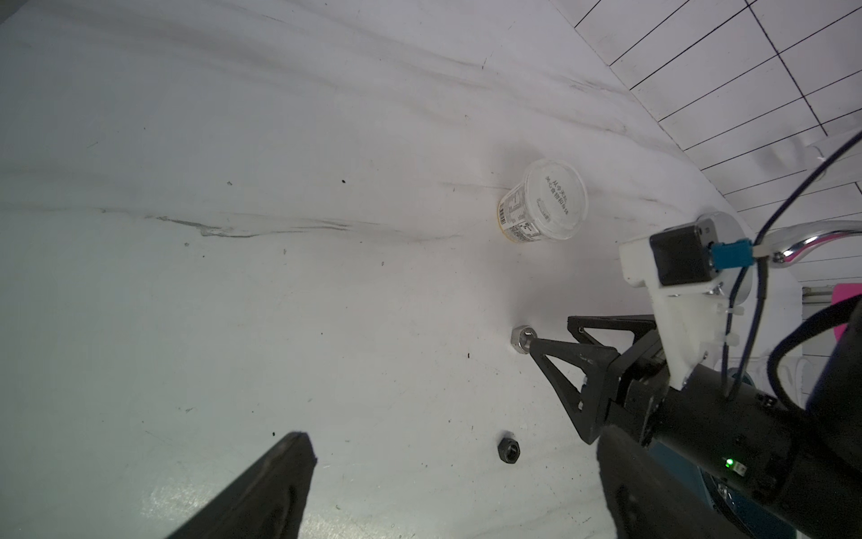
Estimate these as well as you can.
How far must I push the gripper forward so the fingertips line up with the silver nut at pixel 522,333? Measure in m.
0.181
Left of the end effector or right of it, where's the silver nut at pixel 522,333?
right
